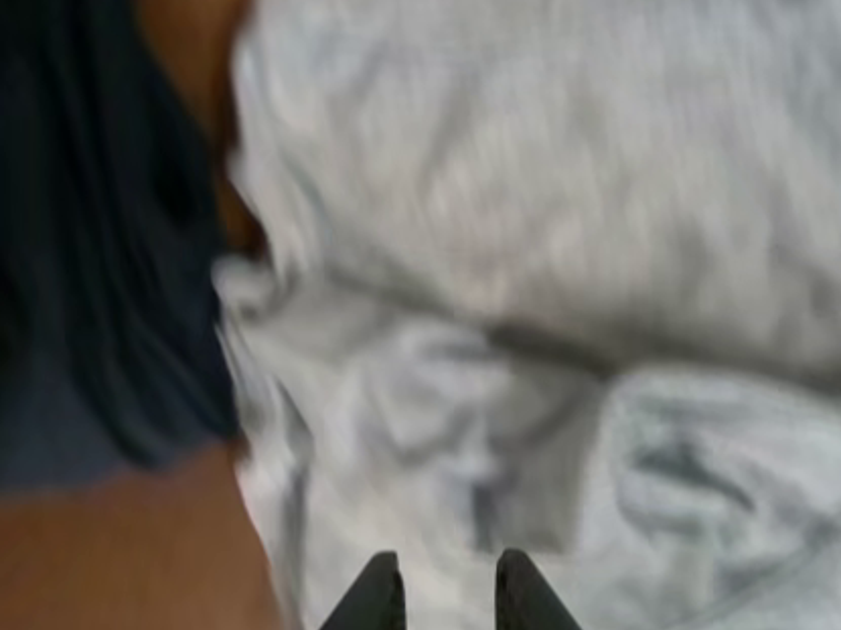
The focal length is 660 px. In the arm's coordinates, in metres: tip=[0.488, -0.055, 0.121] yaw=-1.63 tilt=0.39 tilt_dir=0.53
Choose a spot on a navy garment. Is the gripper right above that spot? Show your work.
Navy garment: at (15, 238)
Going straight down, the gripper lands at: (532, 418)
Gap right in the picture ≈ -0.156 m
Gap up in the picture ≈ 0.054 m
Picture right, in the arm's axes = (cos(yaw), sin(yaw)) = (cos(-1.63), sin(-1.63)) = (-0.059, -0.998)
Picture up, in the arm's axes = (-sin(yaw), cos(yaw)) = (0.998, -0.059)
Move = gap right × picture right + gap up × picture up = -0.156 × (-0.059, -0.998) + 0.054 × (0.998, -0.059) = (0.063, 0.153) m
Target = tip + move = (0.488, -0.055) + (0.063, 0.153) = (0.551, 0.098) m
Length of the move = √(0.063² + 0.153²) = 0.165 m
Lined up (within 0.02 m)? 0.165 ≥ 0.02, so no
